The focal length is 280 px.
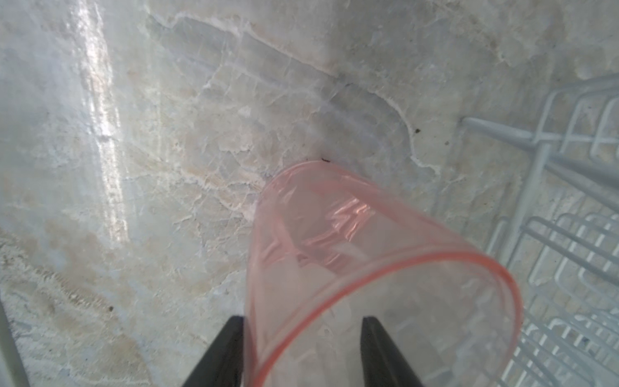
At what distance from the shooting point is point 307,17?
0.116m

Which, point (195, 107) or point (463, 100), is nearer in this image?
point (195, 107)

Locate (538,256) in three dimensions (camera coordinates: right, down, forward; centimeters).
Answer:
(18.5, 4.7, 23.2)

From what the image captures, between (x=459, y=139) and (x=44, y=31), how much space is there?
20.1 centimetres

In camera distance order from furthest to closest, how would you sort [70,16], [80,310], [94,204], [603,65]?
1. [603,65]
2. [80,310]
3. [94,204]
4. [70,16]

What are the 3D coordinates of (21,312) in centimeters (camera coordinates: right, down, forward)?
(-14.3, 5.5, 13.8)

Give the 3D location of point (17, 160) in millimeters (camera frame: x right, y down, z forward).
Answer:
(-119, -13, 110)

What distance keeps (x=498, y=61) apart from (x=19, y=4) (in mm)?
215

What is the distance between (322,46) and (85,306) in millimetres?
172

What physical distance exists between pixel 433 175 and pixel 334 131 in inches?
2.90

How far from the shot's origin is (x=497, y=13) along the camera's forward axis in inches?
5.47

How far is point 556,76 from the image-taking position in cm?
16.7

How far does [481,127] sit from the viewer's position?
6.56 inches

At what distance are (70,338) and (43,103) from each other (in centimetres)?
11.9

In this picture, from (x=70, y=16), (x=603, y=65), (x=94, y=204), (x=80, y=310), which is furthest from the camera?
(x=603, y=65)

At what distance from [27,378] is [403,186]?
9.19 inches

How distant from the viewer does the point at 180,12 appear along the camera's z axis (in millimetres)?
104

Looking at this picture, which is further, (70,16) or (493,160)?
(493,160)

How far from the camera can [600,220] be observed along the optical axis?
0.242 metres

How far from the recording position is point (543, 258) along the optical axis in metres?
0.244

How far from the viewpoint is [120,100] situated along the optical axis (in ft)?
0.363

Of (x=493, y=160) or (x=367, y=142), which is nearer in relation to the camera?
(x=367, y=142)

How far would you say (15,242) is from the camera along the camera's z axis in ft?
0.404
